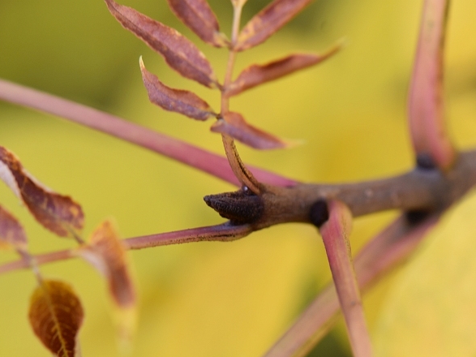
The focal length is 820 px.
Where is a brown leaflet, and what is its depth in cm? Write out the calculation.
Location: (276, 70)
Opposite edges: (225, 92), (341, 46)
Size in the image = sqrt((341 - 225)^2 + (92 - 46)^2) = 125 px
True size: about 1.9 cm
Distance from the camera = focal length * true size / size in the image = 820 * 1.9 / 125 = 12.5 cm
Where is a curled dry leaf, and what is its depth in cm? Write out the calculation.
Location: (114, 274)
Opposite edges: (100, 225), (127, 344)
Size in the image = sqrt((127 - 100)^2 + (344 - 225)^2) = 122 px
True size: about 1.5 cm
Distance from the camera = focal length * true size / size in the image = 820 * 1.5 / 122 = 10.1 cm
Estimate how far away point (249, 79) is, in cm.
12.5
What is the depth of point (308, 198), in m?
0.13
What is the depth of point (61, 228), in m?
0.11
